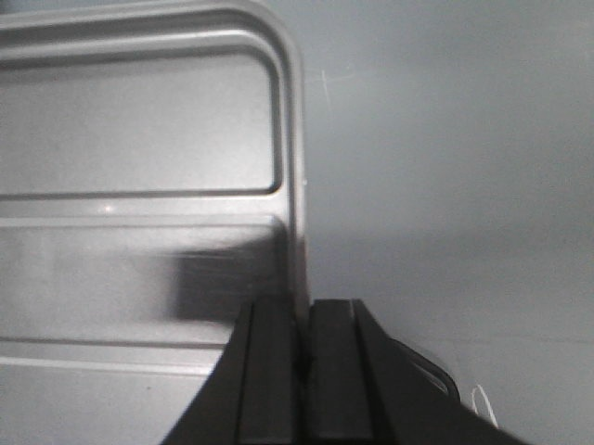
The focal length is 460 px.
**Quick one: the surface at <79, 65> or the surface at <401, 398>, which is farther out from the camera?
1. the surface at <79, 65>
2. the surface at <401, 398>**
1.

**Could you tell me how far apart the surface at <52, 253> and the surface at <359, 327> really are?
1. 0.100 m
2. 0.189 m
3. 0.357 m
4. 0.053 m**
1.

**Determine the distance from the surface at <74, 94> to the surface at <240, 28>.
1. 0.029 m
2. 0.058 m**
2.

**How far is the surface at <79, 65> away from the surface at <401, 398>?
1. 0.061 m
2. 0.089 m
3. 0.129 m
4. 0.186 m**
3.

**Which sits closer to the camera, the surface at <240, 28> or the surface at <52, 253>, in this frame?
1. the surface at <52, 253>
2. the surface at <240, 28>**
2.

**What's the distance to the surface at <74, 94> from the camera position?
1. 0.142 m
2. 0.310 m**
1.

